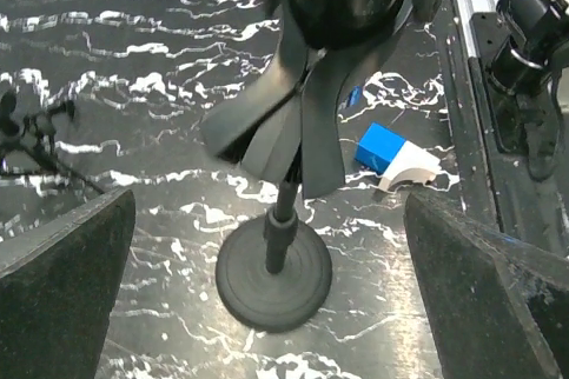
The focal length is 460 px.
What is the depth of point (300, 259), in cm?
44.6
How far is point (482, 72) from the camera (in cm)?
54.3
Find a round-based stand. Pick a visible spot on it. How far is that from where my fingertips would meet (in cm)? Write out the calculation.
Where the fingertips would meet: at (269, 202), depth: about 14.9 cm
Round-based stand: at (269, 301), depth: about 42.9 cm
Forward = object depth - fingertip depth = 42.9 - 14.9 = 28.0 cm
Right of the fingertips: about -0.4 cm
Down from the fingertips: about 12.7 cm
Distance = sqrt(forward^2 + right^2 + down^2) = sqrt(28.0^2 + (-0.4)^2 + 12.7^2) = 30.7 cm
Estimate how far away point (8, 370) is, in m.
0.080
